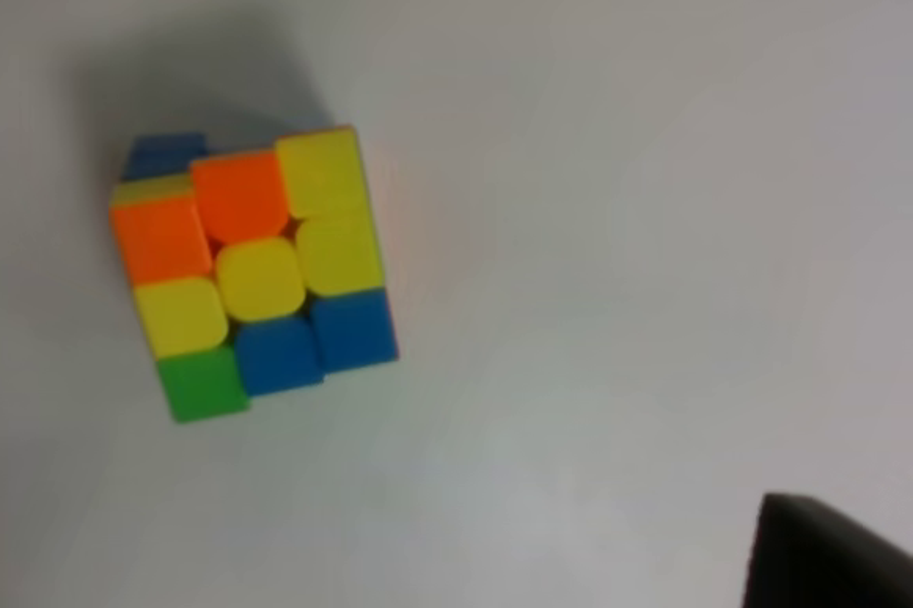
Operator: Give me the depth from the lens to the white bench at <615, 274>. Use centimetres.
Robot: Roughly 29 cm.
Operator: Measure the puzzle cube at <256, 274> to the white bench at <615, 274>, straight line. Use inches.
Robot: roughly 5 in
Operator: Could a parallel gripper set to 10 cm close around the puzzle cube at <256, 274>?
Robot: Yes.
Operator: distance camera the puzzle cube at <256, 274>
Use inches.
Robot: The depth is 8 in.
